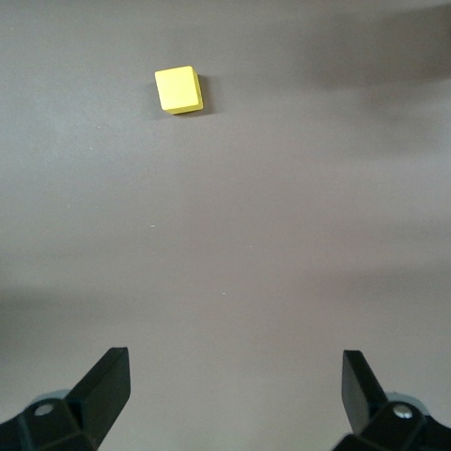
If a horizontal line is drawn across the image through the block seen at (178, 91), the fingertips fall below it.
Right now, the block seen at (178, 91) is 40.0 cm from the gripper tips.
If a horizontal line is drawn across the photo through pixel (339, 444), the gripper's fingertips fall above it.
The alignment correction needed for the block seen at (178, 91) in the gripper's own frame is 9.7 cm to the left and 19.9 cm up.
